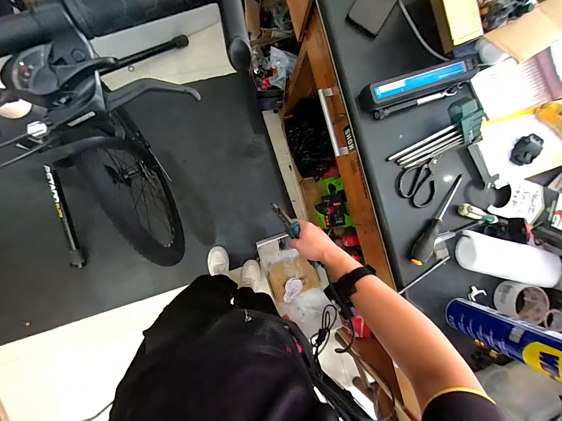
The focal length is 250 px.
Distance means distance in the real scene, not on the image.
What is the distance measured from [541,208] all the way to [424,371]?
0.509m

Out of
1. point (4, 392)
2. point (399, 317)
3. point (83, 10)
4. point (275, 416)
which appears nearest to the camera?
point (83, 10)

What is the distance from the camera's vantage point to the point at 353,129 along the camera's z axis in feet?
1.831

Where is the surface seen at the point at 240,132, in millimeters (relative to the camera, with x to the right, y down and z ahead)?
(-213, -417, 1337)

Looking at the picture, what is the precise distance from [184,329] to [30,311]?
1.271 metres

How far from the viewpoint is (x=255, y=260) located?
4.300 feet

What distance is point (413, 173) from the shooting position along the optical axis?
54.2cm

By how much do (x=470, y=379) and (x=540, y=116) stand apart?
593 mm

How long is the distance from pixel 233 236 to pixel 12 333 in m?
1.139

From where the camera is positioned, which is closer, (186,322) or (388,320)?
(388,320)

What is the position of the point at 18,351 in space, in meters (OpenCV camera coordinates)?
(-1.246, 0.668, 1.193)

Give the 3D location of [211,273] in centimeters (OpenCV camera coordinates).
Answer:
(-33.6, 30.4, 122.2)

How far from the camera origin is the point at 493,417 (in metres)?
0.257

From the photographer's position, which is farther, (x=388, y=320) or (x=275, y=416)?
(x=388, y=320)

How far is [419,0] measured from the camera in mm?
574

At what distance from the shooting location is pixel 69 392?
4.020ft

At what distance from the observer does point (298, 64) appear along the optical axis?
87.7cm

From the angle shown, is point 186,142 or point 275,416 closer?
point 275,416

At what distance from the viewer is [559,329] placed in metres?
0.549

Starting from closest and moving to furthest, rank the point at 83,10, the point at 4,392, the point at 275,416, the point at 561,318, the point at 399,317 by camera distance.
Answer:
the point at 83,10, the point at 275,416, the point at 399,317, the point at 561,318, the point at 4,392

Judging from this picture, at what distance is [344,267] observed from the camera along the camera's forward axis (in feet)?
1.474

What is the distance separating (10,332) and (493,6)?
82.28 inches

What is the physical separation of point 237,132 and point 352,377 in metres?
1.461
